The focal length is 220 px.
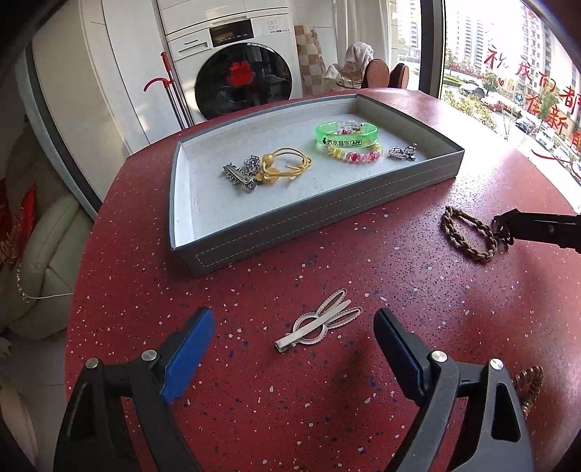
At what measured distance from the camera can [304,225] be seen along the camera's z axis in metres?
0.162

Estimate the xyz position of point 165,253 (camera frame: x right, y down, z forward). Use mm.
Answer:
(-117, 5, 181)

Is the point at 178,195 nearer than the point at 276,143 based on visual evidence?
Yes

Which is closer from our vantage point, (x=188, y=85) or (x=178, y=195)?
(x=178, y=195)

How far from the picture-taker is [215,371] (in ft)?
0.384

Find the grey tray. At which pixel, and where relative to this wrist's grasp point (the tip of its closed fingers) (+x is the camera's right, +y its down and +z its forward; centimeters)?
[309,225], offset (1.2, -5.1, 3.4)

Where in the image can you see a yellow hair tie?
(287,165)

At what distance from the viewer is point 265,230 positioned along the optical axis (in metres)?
0.149

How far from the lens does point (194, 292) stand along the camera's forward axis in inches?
6.04

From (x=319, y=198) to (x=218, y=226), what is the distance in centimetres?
9.3

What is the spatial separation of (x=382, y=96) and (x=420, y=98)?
0.107 meters

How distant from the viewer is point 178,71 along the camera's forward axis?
0.692 metres

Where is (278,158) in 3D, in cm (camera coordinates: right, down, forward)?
(-1.6, -10.0, 23.7)

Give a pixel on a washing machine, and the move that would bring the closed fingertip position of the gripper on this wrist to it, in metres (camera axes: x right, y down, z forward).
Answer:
(240,69), offset (-0.252, -0.883, 0.660)

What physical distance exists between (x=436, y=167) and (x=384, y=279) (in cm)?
12.5

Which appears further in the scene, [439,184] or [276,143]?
[276,143]

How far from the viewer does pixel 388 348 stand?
89mm

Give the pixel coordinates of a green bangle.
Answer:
(345,136)

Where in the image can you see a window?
[508, 91]

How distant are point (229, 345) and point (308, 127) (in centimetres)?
28.7

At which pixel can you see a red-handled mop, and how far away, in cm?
(171,91), 62.3 cm

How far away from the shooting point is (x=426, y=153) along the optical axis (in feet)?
0.724

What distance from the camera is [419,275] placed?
5.48 inches
